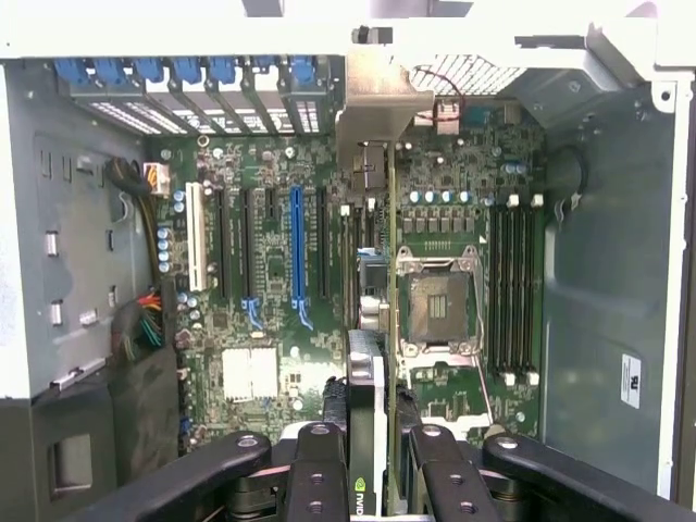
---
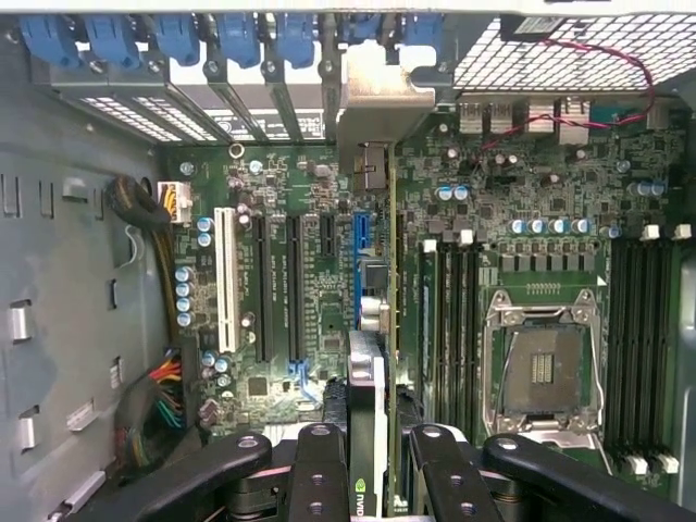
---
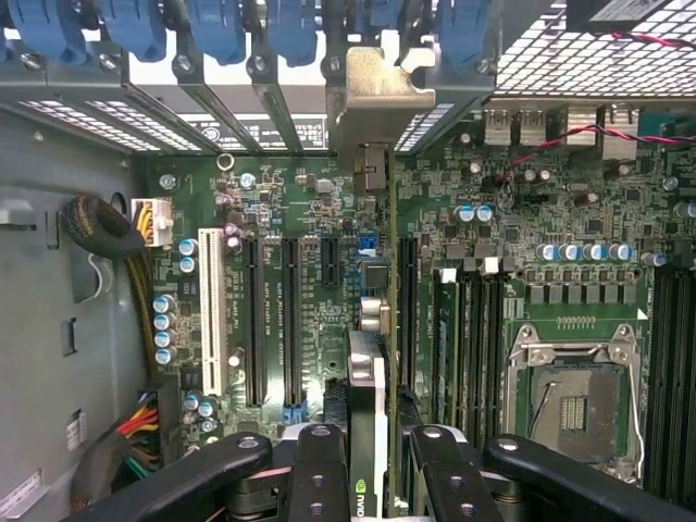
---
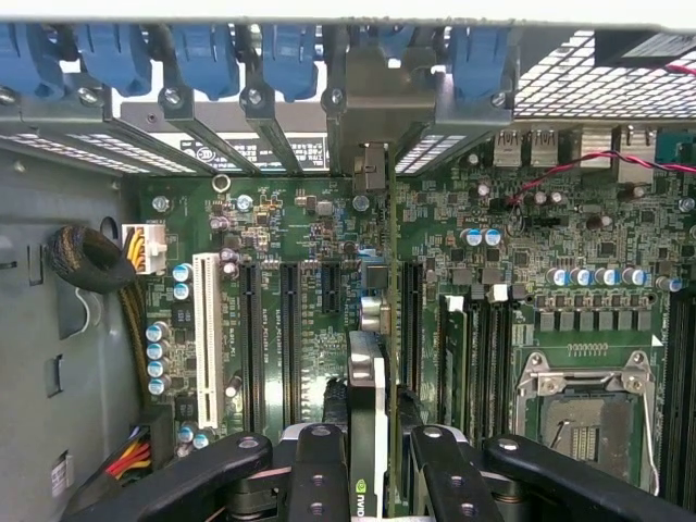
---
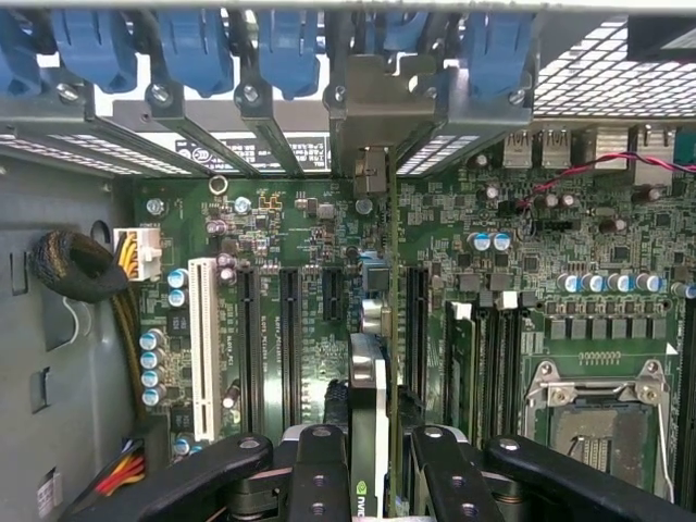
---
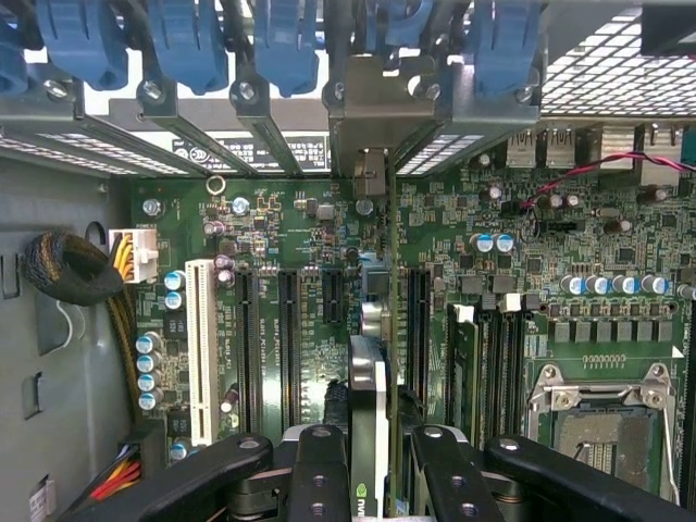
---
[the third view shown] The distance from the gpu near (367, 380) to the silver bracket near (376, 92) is 82 mm.
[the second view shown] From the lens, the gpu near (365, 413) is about 126 mm away.
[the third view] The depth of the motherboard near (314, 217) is 228 mm.
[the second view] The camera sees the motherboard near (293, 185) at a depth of 262 mm.
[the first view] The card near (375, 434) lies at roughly 127 mm from the camera.
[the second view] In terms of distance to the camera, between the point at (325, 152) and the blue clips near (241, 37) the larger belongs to the point at (325, 152).
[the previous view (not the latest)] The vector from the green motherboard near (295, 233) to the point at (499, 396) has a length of 131 mm.
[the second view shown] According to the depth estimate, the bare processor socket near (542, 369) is 275 mm from the camera.
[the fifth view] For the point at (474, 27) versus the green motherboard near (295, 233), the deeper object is the green motherboard near (295, 233).
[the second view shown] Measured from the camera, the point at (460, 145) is 261 mm away.
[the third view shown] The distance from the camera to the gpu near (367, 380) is 128 mm.
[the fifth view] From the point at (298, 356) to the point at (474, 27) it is 165 mm.
